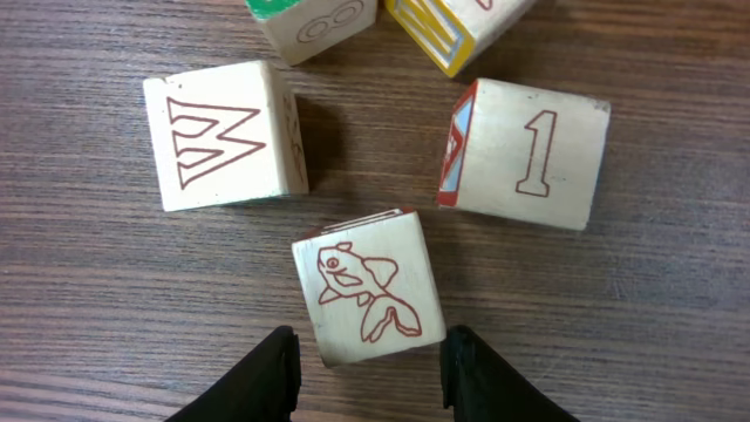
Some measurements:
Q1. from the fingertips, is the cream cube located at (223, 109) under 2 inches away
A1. No.

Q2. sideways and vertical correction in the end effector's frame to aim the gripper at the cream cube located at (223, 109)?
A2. 1.3 inches left, then 2.2 inches up.

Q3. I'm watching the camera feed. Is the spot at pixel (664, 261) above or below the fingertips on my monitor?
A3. Above.

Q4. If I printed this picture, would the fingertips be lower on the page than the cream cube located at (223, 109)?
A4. Yes.

